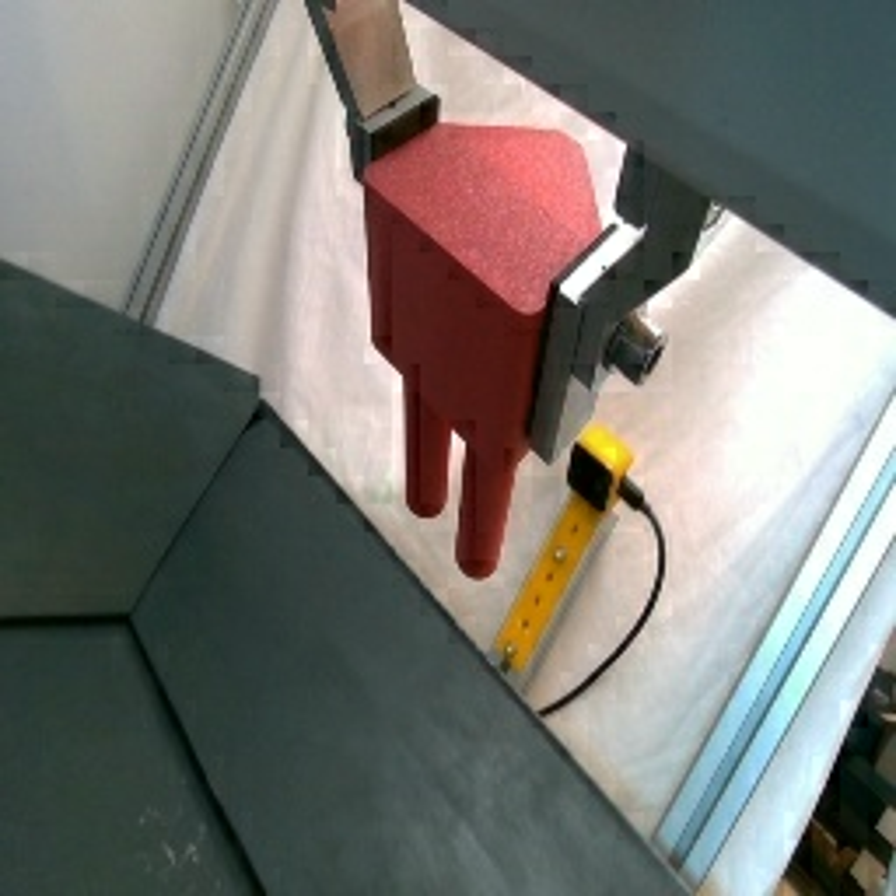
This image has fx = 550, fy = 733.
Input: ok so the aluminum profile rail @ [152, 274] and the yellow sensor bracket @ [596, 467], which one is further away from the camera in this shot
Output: aluminum profile rail
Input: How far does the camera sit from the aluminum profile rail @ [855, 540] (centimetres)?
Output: 39.9
